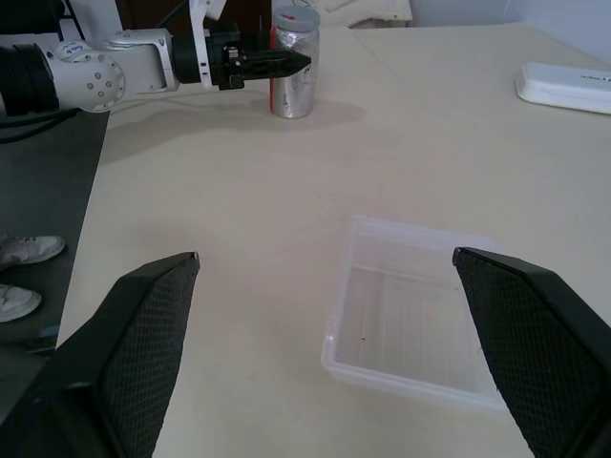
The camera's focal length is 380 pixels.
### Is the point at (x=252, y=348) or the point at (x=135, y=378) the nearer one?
the point at (x=135, y=378)

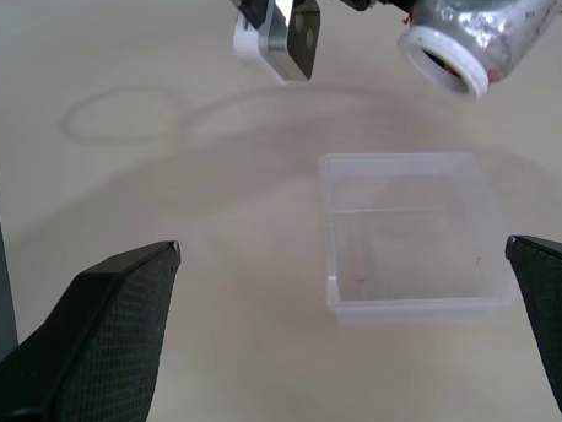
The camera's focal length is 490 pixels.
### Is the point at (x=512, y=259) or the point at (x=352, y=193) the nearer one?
the point at (x=512, y=259)

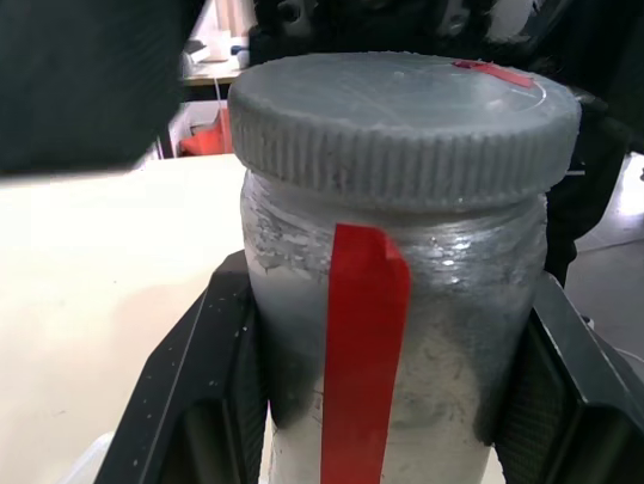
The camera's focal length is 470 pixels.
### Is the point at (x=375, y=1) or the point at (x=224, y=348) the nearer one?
the point at (x=224, y=348)

